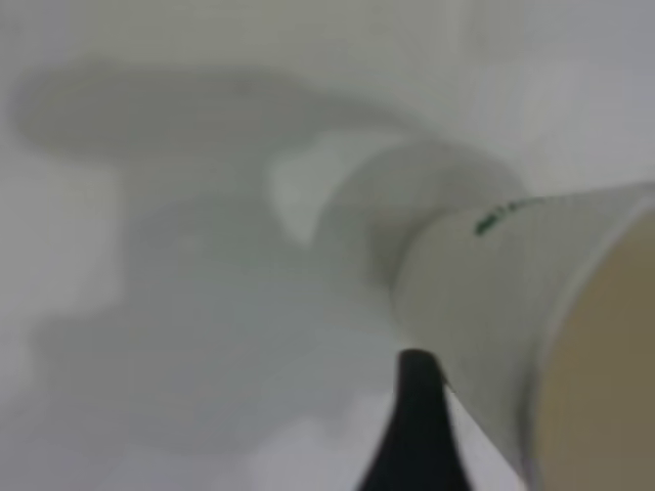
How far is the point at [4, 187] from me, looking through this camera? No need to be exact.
Estimated at 216 mm.
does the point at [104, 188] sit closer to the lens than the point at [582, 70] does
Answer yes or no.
yes
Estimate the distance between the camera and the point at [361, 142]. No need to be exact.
About 241 mm from the camera.
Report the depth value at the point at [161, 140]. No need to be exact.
Roughly 225 mm from the viewpoint.
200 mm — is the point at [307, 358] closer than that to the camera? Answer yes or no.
no
